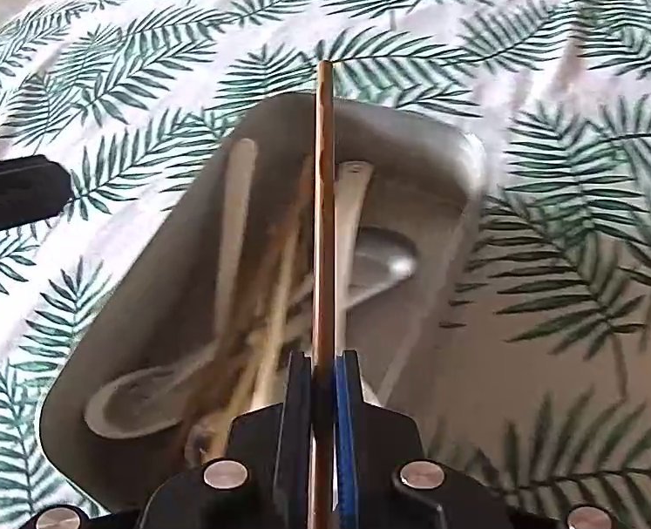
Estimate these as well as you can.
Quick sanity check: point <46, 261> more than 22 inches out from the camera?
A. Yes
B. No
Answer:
B
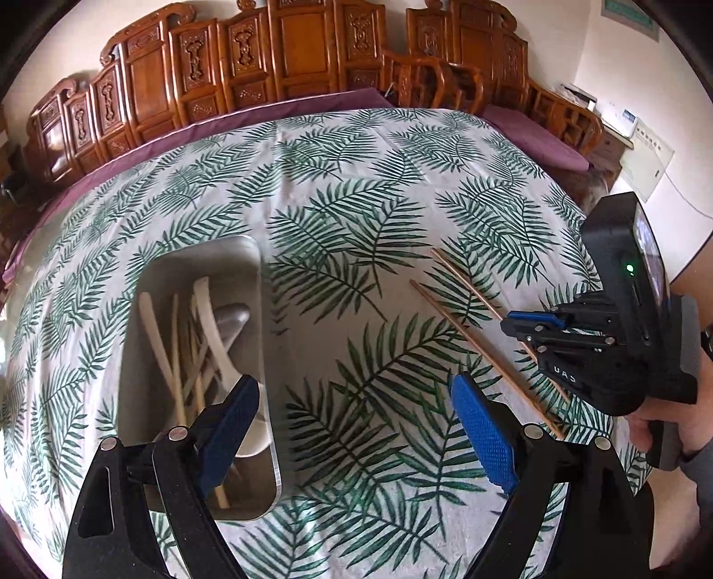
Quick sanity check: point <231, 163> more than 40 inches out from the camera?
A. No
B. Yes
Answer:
A
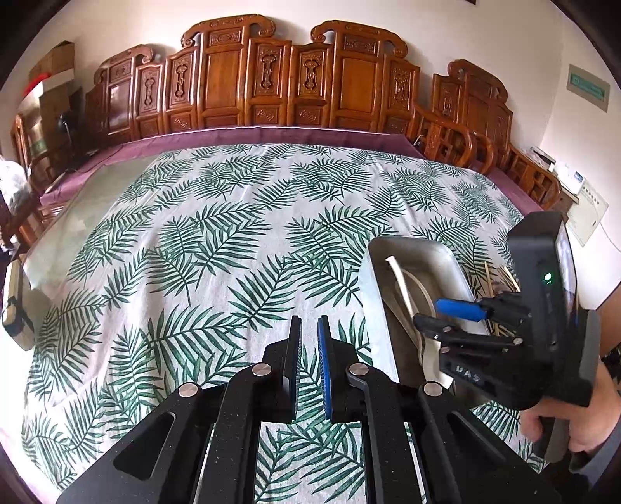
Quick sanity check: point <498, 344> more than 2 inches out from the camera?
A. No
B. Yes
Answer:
B
